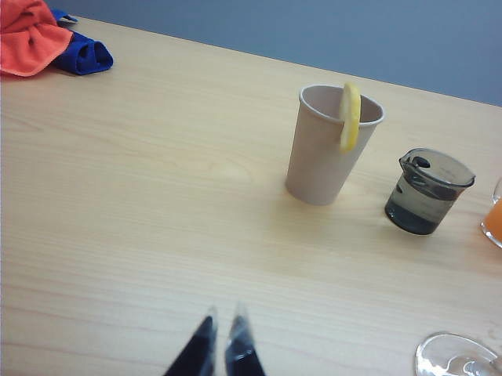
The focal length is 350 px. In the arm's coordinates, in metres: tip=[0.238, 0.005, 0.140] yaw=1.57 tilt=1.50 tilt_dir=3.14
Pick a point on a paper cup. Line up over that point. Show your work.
Paper cup: at (329, 146)
Where the gripper would land: below the image
Error right in the image ≈ 0.069 m
Error up in the image ≈ 0.199 m
Image right, in the arm's axes = (cos(yaw), sin(yaw)) = (cos(1.57), sin(1.57)) = (0.001, 1.000)
Image up, in the arm's axes = (-sin(yaw), cos(yaw)) = (-1.000, 0.001)
Move = error right · image right + error up · image up = 0.069 · (0.001, 1.000) + 0.199 · (-1.000, 0.001) = (-0.199, 0.069) m
New position = tip + move = (0.238, 0.005) + (-0.199, 0.069) = (0.039, 0.074) m
Length of the move = √((-0.199)² + 0.069²) = 0.211 m
Already lined up (within 0.02 m)? 0.211 ≥ 0.02, so no
